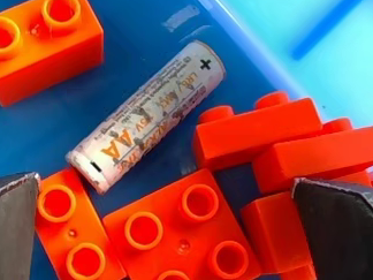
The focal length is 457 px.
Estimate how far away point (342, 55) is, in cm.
13.3
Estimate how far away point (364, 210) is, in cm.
7.6
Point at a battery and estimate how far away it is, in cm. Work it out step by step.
Pixel: (143, 134)
Opposite edges: (84, 175), (216, 53)
Size in the image = sqrt((216 - 84)^2 + (175 - 53)^2) = 180 px
True size: about 4.8 cm
Depth = focal length * true size / size in the image = 457 * 4.8 / 180 = 12.2 cm
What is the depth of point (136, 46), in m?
0.13
